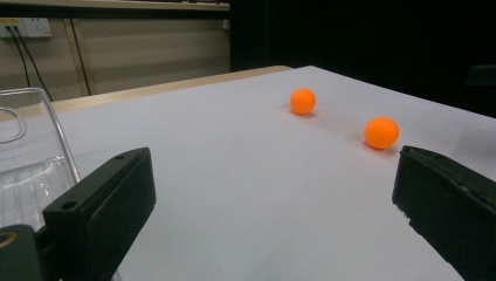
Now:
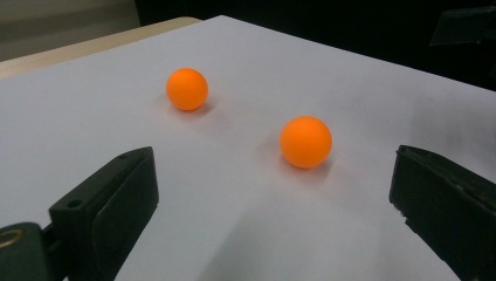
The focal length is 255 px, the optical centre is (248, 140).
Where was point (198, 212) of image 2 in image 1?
[317, 157]
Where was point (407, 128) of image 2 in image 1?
[456, 143]
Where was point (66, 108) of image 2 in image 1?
[229, 105]
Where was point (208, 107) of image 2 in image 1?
[313, 114]
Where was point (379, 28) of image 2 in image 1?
[443, 85]
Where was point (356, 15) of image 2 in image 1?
[421, 74]
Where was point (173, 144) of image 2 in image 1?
[295, 129]
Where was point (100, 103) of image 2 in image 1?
[247, 105]
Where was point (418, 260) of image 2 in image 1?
hidden
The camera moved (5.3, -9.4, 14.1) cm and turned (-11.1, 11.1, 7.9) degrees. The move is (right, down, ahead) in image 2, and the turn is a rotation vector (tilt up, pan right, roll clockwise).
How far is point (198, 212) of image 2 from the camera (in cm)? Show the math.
In image 1: (317, 157)
Lens distortion: small
Corrected for the turn = (317, 157) rotated by (11.1, -11.1, -7.9) degrees = (265, 102)
Disparity in y = 102 - 212 = -110 px
Pixels from centre = 102 - 140 = -38 px
Depth = (focal length * move down - pixels from centre * move ahead) / disparity = (255 * (-9.4) - (-38) * 14.1) / (-110) = (-2397 - (-535.8)) / (-110) = -1861.2 / (-110) = 16.9 cm
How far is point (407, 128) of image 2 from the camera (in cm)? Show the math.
In image 1: (456, 143)
Lens distortion: small
Corrected for the turn = (456, 143) rotated by (11.1, -11.1, -7.9) degrees = (384, 73)
Disparity in y = 73 - 128 = -55 px
Pixels from centre = 73 - 140 = -67 px
Depth = (focal length * move down - pixels from centre * move ahead) / disparity = (255 * (-9.4) - (-67) * 14.1) / (-55) = (-2397 - (-944.7)) / (-55) = -1452.3 / (-55) = 26.4 cm
